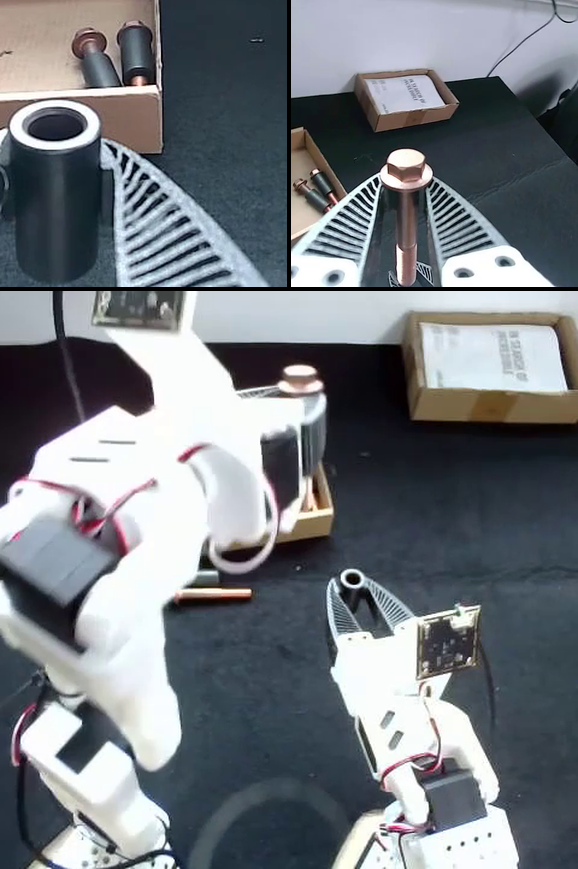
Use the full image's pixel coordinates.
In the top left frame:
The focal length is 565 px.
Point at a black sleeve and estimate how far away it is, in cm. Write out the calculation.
Location: (54, 207)
Opposite edges: (49, 100), (49, 282)
Size in the image = 282 - 100 = 182 px
Physical size ≈ 4.1 cm
Depth = focal length × physical size / size in the image = 565 × 4.1 / 182 = 12.7 cm
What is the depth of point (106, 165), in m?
0.120
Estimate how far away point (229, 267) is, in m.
0.090
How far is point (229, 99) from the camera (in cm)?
30.8
